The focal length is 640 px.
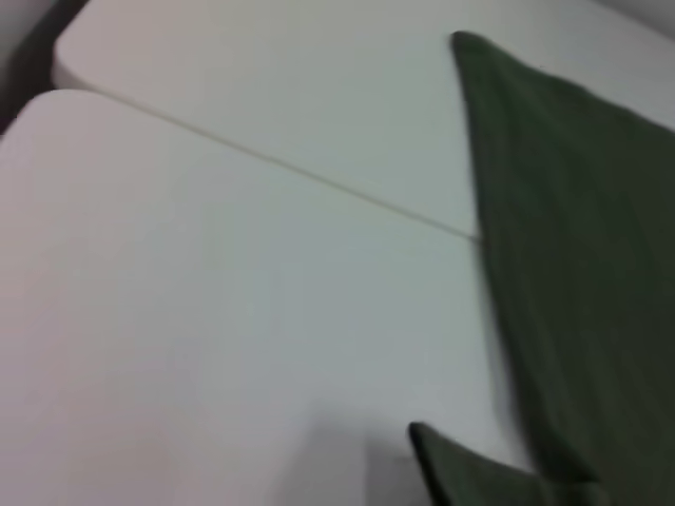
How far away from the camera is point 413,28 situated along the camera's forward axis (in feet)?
1.834

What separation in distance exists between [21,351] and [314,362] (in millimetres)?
113

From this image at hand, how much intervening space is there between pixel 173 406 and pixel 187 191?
0.381ft

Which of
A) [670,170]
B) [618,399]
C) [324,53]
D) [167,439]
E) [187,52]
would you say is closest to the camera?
[167,439]

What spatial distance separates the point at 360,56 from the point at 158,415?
1.109 ft

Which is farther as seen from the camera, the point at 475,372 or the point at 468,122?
the point at 468,122

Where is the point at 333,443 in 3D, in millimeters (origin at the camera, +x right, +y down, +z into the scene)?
(1, 73, 252)

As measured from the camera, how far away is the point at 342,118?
1.360 feet

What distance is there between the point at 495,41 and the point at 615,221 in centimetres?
23.9

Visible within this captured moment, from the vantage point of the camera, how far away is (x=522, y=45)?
0.637 metres

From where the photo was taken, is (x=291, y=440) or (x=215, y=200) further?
(x=215, y=200)

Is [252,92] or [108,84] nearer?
[108,84]

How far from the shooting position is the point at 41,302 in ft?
0.789

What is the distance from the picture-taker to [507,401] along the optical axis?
306 millimetres

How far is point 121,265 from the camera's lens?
26.7 centimetres

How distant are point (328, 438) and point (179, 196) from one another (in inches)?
5.29

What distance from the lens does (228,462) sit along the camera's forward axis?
0.752 feet

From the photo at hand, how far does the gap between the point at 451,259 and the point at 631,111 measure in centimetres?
37.6

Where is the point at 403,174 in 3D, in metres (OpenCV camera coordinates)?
(0.046, -0.052, 0.401)

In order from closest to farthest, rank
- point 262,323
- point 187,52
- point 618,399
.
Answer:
point 262,323, point 618,399, point 187,52

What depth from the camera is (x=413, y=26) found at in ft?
1.839

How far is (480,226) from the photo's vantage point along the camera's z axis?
0.396 m

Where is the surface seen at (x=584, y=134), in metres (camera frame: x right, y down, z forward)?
(0.212, -0.103, 0.540)
